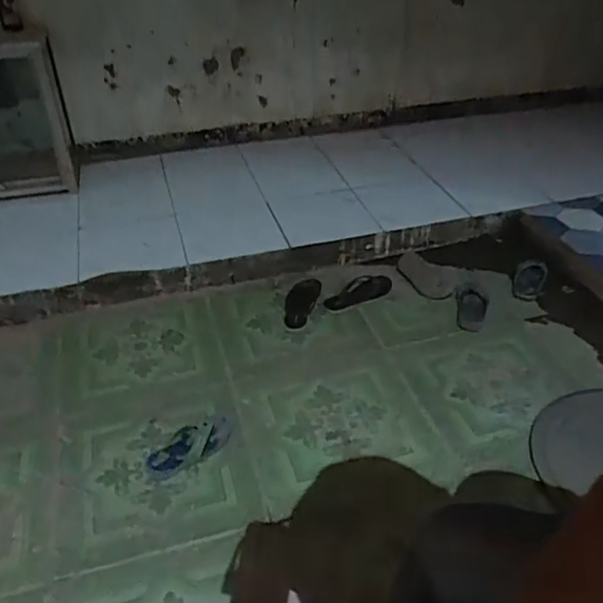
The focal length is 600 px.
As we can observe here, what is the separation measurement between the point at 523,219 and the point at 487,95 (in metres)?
0.60

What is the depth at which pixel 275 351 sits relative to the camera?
4.856ft

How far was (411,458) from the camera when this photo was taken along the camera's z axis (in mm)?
1223

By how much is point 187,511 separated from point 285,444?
0.24 m

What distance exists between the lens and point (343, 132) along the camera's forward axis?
2159 millimetres

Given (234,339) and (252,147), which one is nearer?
(234,339)

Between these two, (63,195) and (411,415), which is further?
(63,195)

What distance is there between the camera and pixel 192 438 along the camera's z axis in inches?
49.40

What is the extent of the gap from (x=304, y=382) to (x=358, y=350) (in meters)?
0.17

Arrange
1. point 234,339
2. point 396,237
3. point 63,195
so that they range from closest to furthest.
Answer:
1. point 234,339
2. point 396,237
3. point 63,195

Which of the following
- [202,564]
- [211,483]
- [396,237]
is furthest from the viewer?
[396,237]

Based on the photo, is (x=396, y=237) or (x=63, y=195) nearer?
(x=396, y=237)

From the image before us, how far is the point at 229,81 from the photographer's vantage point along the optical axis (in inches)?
81.88

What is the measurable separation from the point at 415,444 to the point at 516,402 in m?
0.27

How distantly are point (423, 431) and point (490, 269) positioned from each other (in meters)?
0.64

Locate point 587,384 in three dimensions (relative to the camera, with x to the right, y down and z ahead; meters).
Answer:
(0.644, 0.186, 1.348)

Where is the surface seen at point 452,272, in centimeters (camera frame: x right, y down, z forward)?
(42.8, -8.2, 169.4)

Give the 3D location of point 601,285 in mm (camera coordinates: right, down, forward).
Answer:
(768, -42, 1536)

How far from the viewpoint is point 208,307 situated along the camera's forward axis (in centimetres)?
164.2

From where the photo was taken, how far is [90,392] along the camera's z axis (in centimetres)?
141.7

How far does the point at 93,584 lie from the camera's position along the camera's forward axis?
103.1 cm

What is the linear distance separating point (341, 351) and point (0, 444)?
817mm

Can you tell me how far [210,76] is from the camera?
6.748 feet
